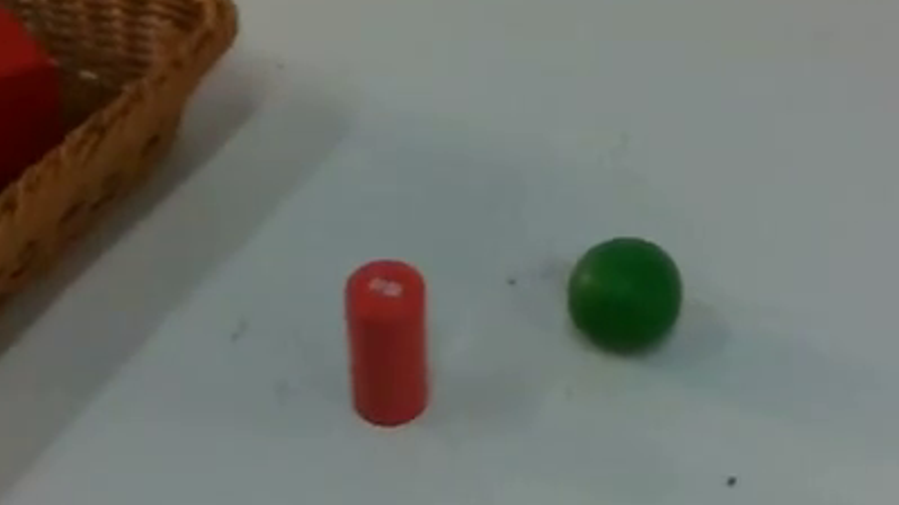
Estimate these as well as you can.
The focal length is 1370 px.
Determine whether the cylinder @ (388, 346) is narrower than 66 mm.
yes
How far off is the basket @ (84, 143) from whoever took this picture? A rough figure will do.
529 mm
